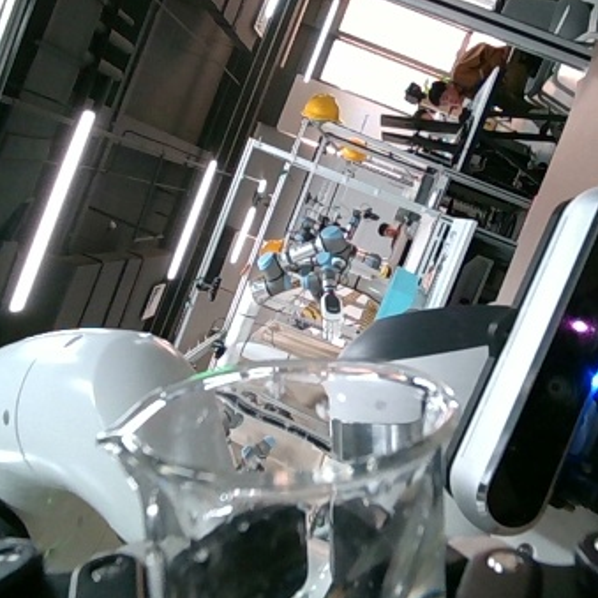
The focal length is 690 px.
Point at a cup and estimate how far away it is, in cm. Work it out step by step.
Position in the image: (288, 478)
Edge pixels: (145, 515), (441, 515)
Apparent size = 441 - 145 = 296 px
Real size ≈ 4.5 cm
Depth = focal length * real size / apparent size = 690 * 4.5 / 296 = 10.5 cm
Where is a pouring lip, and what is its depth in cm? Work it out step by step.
Position in the image: (120, 438)
Edge pixels: (99, 434), (455, 422)
Apparent size = sqrt((455 - 99)^2 + (434 - 422)^2) = 356 px
Real size ≈ 5.8 cm
Depth = focal length * real size / apparent size = 690 * 5.8 / 356 = 11.2 cm
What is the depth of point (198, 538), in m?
0.10
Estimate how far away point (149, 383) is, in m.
0.41
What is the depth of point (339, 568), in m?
0.10
